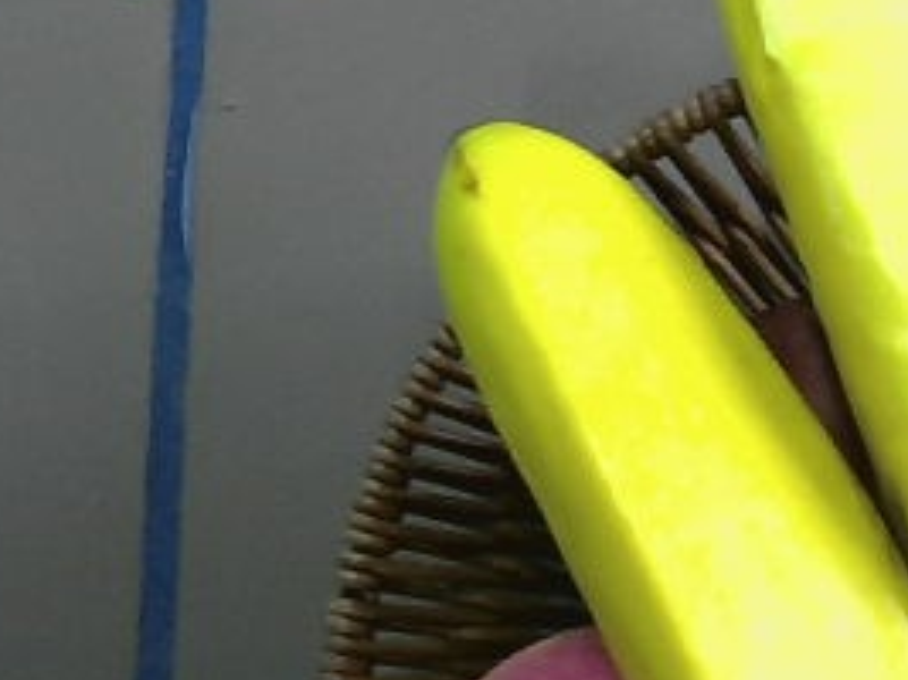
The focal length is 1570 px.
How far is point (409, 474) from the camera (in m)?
0.29
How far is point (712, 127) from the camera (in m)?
0.27
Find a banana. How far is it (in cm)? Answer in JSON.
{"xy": [753, 600], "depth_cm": 19.7}
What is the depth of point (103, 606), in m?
0.36
